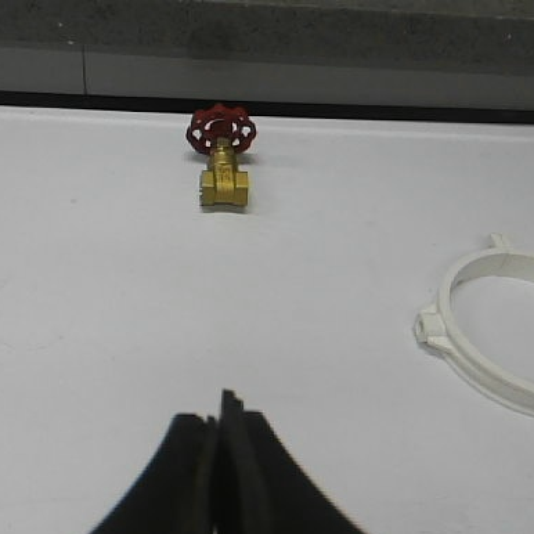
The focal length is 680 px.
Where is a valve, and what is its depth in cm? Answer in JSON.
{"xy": [222, 132], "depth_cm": 50.8}
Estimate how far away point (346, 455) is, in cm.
36.2
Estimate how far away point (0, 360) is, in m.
0.39
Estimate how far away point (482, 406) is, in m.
0.39
